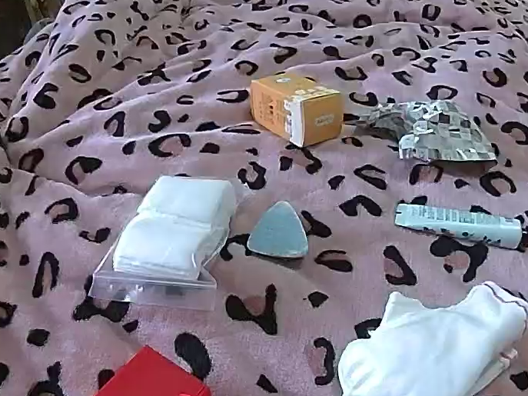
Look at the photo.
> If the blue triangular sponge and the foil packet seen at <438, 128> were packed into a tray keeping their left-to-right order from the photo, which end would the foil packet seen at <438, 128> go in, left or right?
right
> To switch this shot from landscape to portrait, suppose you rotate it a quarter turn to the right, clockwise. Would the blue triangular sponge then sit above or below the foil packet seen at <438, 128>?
above
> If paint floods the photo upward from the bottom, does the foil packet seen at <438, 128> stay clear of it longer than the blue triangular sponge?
yes
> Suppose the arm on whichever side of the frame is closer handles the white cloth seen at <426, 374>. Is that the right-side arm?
yes
